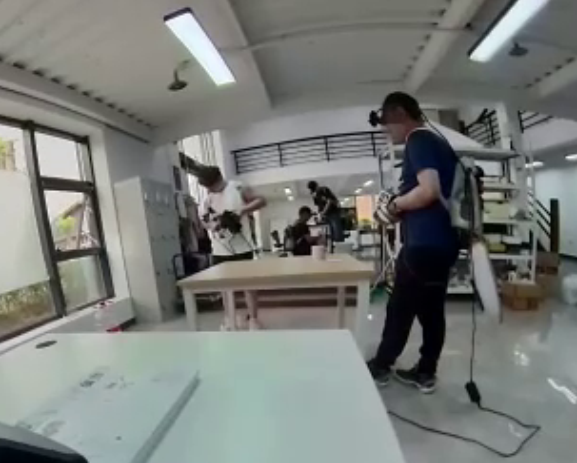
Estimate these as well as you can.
(1) Which is nearest the camera out of the book at x=109, y=402 and the point at x=256, y=309?
A. the book at x=109, y=402
B. the point at x=256, y=309
Solution: A
(2) If I'm looking through this camera, how far away is the point at x=343, y=149?
A. 2780 centimetres
B. 5836 centimetres
C. 631 centimetres
D. 1324 centimetres
Solution: C
(3) Give me the depth of the point at x=256, y=353.
A. 46 centimetres
B. 21 centimetres
Solution: A
(4) What's the distance between the book at x=109, y=402 and the point at x=343, y=149?
A. 3304 centimetres
B. 646 centimetres
C. 1918 centimetres
D. 1113 centimetres
Solution: B
(5) Could you figure out which of the point at x=442, y=338 and the point at x=240, y=86 is farther away?
A. the point at x=240, y=86
B. the point at x=442, y=338
Solution: A
(6) What's the camera depth reading for the point at x=59, y=221?
A. 1086 centimetres
B. 266 centimetres
C. 538 centimetres
Solution: B
(7) Checking: how far is the point at x=240, y=86 from the point at x=35, y=235?
A. 156 centimetres
B. 78 centimetres
C. 313 centimetres
Solution: C
(8) i need the depth for the point at x=35, y=235
A. 224 centimetres
B. 417 centimetres
Solution: A
